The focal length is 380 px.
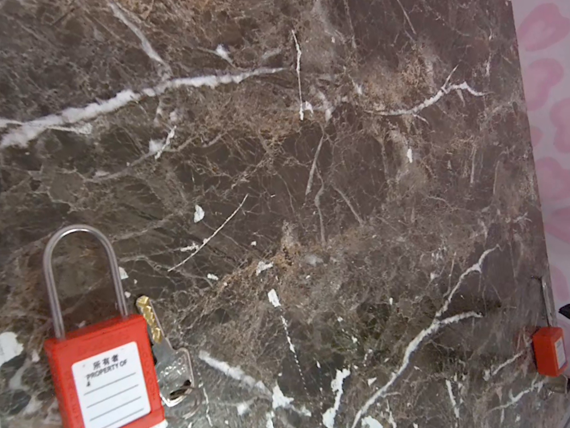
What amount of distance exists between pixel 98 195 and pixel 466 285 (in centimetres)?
35.8

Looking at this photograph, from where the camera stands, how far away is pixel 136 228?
0.587 ft

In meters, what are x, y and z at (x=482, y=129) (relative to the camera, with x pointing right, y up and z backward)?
(0.208, 0.082, -0.462)

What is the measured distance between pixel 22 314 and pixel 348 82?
0.850ft

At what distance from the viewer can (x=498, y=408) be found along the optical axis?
0.42 meters

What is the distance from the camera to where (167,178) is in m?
0.19

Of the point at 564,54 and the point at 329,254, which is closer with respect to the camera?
the point at 329,254

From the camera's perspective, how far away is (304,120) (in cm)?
26.9

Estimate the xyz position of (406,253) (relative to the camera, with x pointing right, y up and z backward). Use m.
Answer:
(0.098, -0.033, -0.336)

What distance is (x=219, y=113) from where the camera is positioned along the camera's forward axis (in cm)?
22.3

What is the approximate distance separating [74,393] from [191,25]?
183 millimetres

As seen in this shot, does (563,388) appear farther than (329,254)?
Yes

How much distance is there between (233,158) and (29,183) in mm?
108

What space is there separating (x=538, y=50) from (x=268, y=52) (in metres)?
0.51

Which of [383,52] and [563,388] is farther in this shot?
[563,388]

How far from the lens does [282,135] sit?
0.834 ft

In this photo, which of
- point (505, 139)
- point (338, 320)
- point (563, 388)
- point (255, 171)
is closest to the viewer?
point (255, 171)

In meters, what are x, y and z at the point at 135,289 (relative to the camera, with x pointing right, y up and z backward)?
(-0.073, -0.034, -0.174)

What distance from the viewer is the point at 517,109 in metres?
0.54

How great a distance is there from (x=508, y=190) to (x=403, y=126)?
217 mm

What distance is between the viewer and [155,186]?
0.619ft

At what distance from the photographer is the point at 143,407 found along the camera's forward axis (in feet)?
0.49

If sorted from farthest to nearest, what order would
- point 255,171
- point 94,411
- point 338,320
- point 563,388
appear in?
1. point 563,388
2. point 338,320
3. point 255,171
4. point 94,411
